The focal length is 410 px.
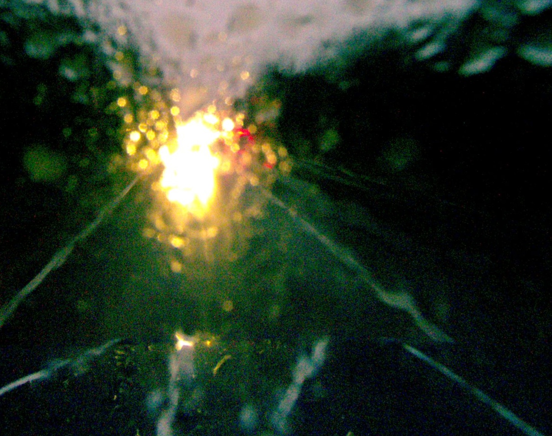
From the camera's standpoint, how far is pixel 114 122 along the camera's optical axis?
48.0 meters

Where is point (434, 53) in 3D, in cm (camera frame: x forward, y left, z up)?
(2606, -953, 996)

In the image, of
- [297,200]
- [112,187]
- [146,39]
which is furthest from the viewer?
[146,39]

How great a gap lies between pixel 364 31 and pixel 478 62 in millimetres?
12941

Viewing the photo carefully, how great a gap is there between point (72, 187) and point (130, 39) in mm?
47649

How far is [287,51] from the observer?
57280 millimetres

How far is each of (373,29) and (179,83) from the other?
3114 centimetres

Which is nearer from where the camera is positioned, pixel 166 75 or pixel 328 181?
pixel 328 181

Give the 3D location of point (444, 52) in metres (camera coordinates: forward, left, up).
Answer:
(27.94, -10.83, 10.72)

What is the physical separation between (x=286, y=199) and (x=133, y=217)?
353 cm

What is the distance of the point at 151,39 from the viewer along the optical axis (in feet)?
181

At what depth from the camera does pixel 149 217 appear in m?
7.57

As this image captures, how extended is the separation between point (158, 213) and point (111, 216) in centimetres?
92

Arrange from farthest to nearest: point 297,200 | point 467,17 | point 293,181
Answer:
1. point 467,17
2. point 293,181
3. point 297,200

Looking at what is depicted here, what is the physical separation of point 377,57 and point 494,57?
25.2ft

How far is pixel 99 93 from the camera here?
124 ft

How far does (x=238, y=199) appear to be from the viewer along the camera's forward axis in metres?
9.49

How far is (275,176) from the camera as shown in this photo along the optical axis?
13645 mm

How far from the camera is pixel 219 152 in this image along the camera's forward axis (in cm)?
2414

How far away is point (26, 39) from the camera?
21.2 meters

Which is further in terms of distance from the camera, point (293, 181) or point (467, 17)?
point (467, 17)

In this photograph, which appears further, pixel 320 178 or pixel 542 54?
pixel 542 54

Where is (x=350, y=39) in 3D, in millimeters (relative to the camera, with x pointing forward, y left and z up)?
(36979, -6836, 15962)
